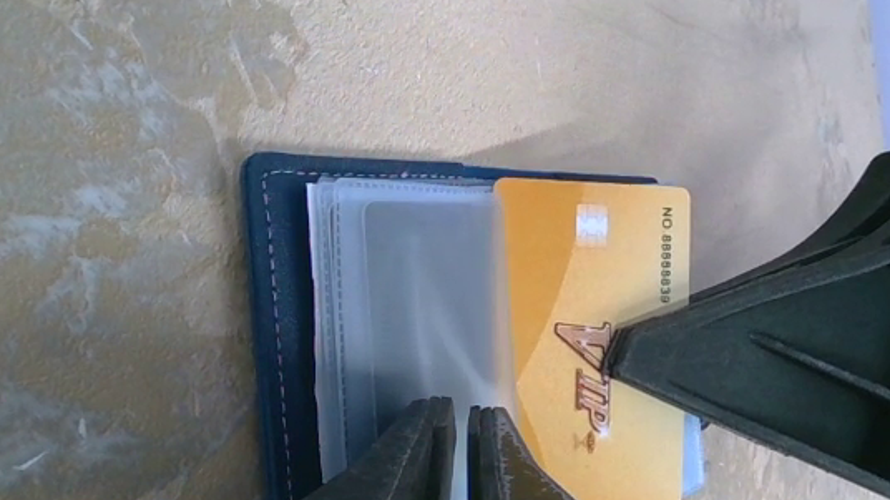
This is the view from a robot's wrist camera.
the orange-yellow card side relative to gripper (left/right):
Right.
